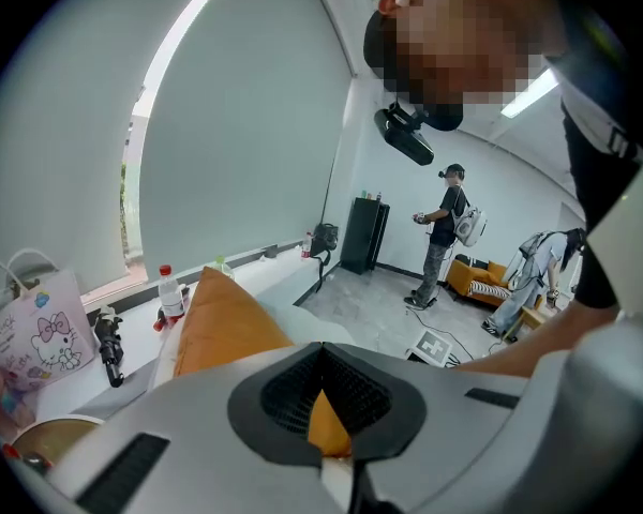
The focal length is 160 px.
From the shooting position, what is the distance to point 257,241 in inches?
37.26

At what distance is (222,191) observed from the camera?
61.1 centimetres

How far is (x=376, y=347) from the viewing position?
3.292ft

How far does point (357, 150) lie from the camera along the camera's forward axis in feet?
5.264

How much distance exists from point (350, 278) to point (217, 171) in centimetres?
180.4

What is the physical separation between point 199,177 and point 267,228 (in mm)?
534

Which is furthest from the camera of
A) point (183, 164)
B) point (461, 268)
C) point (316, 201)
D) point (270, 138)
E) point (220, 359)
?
point (461, 268)

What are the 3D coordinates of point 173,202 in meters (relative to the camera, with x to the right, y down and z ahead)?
(-0.515, -0.195, 0.428)

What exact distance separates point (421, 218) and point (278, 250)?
1.533 meters

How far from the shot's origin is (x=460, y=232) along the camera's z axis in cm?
131.3

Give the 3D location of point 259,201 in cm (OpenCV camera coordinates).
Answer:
(-34.9, -31.7, 86.0)

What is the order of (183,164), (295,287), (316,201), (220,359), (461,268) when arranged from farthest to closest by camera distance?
1. (461,268)
2. (316,201)
3. (295,287)
4. (183,164)
5. (220,359)

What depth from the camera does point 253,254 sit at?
100.9 centimetres

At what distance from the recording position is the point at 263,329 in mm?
277

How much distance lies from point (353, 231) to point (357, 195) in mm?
529

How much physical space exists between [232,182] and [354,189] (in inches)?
64.09

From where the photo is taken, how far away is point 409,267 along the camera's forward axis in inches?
102.70

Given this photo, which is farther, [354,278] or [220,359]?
[354,278]

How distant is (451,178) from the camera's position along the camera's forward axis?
4.425ft

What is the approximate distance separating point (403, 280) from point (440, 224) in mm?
1185

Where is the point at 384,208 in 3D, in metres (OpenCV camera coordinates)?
(0.887, -0.696, 2.162)

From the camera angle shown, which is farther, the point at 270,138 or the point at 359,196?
the point at 359,196

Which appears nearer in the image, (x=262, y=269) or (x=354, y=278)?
(x=262, y=269)
